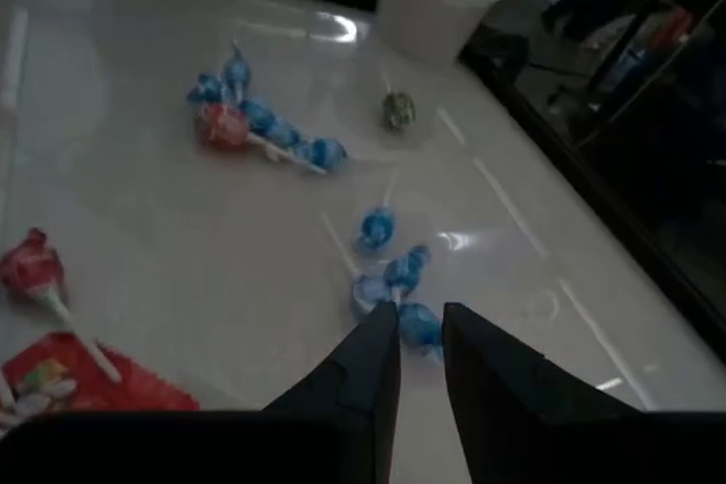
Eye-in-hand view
After spinning the image a full circle, would the small red candy at <29, 267> lie right or left of centre? Format: JSON
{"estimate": "left"}
Starting from the centre of the picture, which direction leads away from the red packet at <59, 379>, left or right? Format: JSON
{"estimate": "right"}
Gust hitting the small red candy at <29, 267> on its centre-facing side: would it move left or right in the photo? Format: JSON
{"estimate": "left"}
If you convert top-origin pixel y to y-up coordinates using y' = height - y, which has the larger y', the small red candy at <29, 267> or the red packet at <59, 379>? Format: JSON
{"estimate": "the small red candy"}
